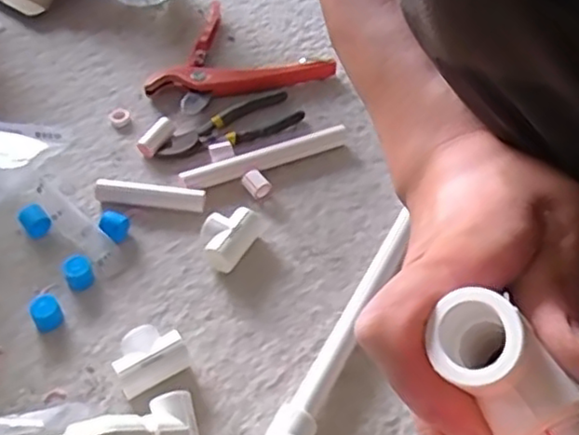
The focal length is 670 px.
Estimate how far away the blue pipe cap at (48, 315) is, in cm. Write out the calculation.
Edges: (37, 295), (55, 330)
True span parallel to the image plane ~ 3.2 cm
Span in pixels = sqrt((55 - 37)**2 + (330 - 295)**2) = 39 px
Depth = focal length * true span / span in pixels = 670 * 3.2 / 39 = 55.0 cm
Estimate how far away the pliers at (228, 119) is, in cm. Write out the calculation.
Edges: (157, 156), (287, 93)
True span parallel to the image plane ~ 15.1 cm
Span in pixels = sqrt((287 - 157)**2 + (156 - 93)**2) = 144 px
Depth = focal length * true span / span in pixels = 670 * 15.1 / 144 = 70.3 cm
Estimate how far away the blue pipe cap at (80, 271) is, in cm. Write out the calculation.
Edges: (78, 254), (78, 292)
True span parallel to the image plane ~ 3.2 cm
Span in pixels = 292 - 254 = 38 px
Depth = focal length * true span / span in pixels = 670 * 3.2 / 38 = 56.4 cm
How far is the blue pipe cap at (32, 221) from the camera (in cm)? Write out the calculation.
Edges: (25, 206), (45, 237)
True span parallel to the image plane ~ 3.3 cm
Span in pixels = sqrt((45 - 25)**2 + (237 - 206)**2) = 37 px
Depth = focal length * true span / span in pixels = 670 * 3.3 / 37 = 59.8 cm
